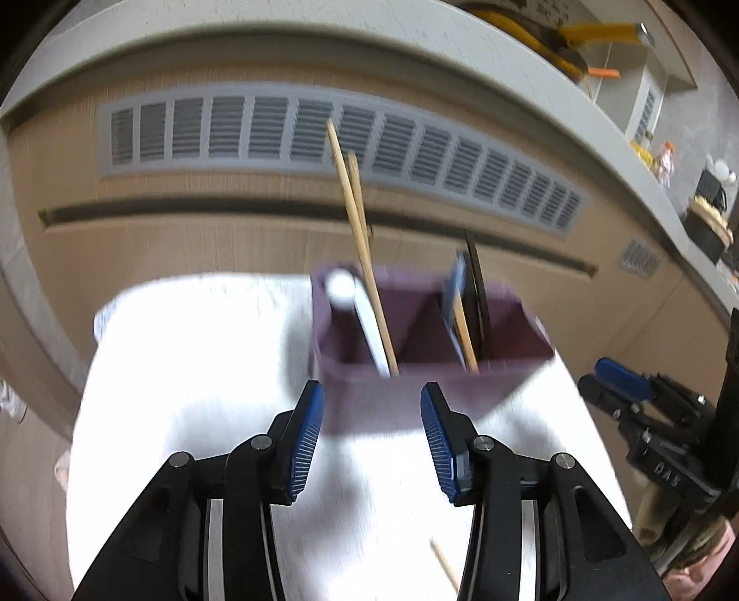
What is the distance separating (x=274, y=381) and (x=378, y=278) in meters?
0.131

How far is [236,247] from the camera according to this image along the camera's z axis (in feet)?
0.903

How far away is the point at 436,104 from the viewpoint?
0.204 m

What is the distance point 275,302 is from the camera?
296 millimetres

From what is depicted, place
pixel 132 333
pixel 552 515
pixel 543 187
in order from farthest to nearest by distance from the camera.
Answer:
1. pixel 543 187
2. pixel 132 333
3. pixel 552 515

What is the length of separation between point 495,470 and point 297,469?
5.7 cm

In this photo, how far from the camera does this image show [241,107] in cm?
17.5

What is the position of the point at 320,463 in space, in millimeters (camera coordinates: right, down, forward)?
(-39, 119, 199)

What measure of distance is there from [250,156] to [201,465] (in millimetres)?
240

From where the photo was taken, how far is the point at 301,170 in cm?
23.1

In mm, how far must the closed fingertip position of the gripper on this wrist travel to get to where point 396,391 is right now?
42

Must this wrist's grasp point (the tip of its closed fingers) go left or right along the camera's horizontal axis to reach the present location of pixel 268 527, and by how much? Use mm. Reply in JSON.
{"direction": "left", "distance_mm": 23}

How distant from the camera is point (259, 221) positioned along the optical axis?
10.38 inches

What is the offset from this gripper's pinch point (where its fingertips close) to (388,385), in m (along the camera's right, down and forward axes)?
(0.011, 0.007, 0.029)

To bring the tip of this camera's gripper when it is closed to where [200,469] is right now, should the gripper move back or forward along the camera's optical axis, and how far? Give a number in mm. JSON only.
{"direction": "back", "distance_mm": 65}

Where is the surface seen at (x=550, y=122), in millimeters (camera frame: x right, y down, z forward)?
(194, -205, 208)

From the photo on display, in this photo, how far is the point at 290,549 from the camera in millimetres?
144

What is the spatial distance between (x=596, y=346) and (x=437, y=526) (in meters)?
0.821

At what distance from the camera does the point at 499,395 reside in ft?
0.702

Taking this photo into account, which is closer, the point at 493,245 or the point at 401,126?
the point at 401,126

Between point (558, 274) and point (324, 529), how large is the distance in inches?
18.99

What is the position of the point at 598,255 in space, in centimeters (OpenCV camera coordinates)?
(42.0, -10.4, 39.2)

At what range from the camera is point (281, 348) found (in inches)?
10.47

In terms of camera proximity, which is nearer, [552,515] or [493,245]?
[552,515]

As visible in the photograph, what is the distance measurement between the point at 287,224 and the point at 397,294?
14.4cm

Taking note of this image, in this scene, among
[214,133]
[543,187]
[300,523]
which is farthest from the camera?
[543,187]

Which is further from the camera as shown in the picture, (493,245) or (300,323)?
(493,245)
